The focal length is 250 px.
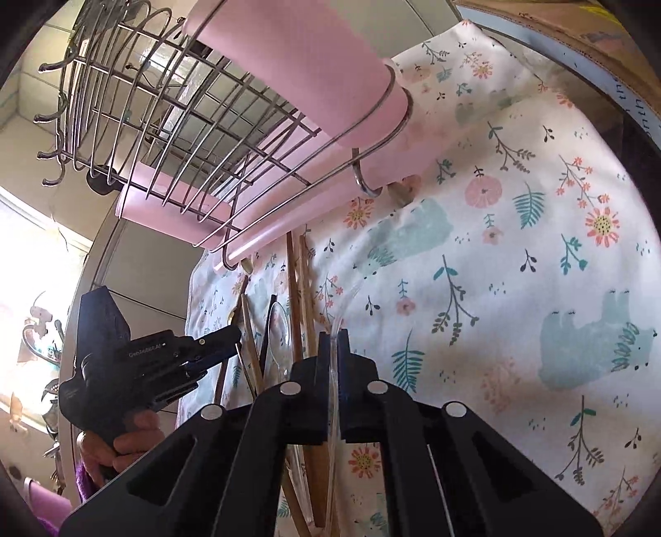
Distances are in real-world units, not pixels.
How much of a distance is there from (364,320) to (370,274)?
29mm

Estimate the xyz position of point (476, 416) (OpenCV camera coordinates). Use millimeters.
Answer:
(46, 45, 61)

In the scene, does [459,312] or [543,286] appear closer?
[543,286]

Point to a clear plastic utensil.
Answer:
(334,417)

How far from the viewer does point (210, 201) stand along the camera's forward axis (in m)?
0.246

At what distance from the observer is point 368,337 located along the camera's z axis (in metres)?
0.146

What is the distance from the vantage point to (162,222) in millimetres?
213

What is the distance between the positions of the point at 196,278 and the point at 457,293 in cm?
36.5

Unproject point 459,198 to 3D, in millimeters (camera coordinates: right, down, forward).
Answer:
(75, -44, 132)

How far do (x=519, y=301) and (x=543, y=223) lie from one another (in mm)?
41

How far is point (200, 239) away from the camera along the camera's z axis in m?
0.249

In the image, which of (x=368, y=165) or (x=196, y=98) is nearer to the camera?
(x=196, y=98)

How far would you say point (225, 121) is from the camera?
86.9 centimetres

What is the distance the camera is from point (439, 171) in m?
0.148

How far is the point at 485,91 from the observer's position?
0.130 metres

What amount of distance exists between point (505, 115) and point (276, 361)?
9.76 inches

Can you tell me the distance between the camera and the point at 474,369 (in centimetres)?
9.8

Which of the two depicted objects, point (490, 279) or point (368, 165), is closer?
point (490, 279)
